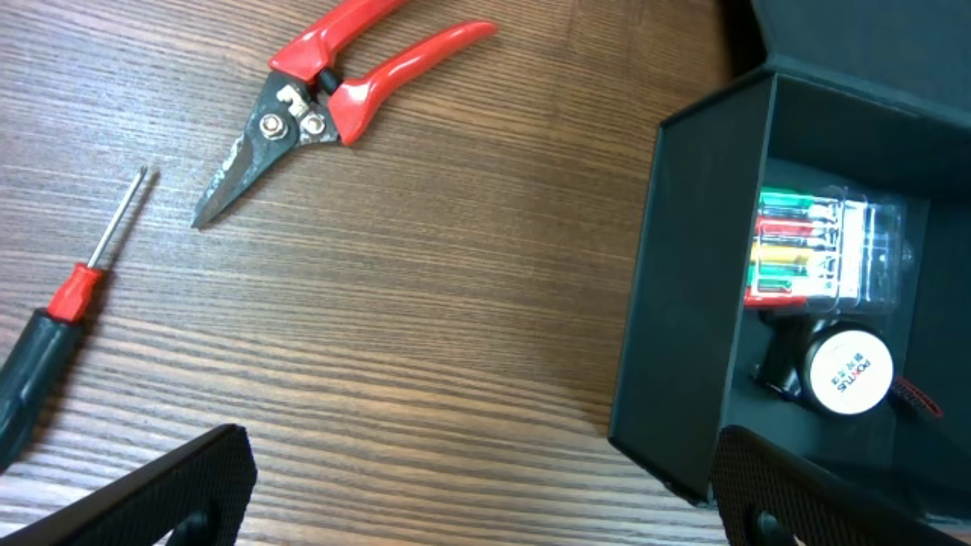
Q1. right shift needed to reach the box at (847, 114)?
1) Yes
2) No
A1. 1)

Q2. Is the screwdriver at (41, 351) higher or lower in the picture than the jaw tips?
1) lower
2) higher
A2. 2)

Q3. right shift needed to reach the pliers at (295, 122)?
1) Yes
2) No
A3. 2)

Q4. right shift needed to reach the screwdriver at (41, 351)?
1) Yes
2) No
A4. 2)

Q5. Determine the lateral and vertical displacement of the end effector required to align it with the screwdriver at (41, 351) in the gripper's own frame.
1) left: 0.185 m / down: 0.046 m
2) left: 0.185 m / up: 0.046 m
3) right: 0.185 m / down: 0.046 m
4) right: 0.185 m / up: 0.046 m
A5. 1)

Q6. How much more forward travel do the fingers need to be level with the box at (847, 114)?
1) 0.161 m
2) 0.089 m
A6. 1)

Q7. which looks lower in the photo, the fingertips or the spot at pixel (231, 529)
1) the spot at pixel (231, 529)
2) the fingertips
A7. 1)

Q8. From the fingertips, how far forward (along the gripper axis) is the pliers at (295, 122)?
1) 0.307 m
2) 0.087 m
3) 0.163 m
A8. 3)

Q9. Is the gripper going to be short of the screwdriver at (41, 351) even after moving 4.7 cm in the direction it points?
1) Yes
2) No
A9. 1)

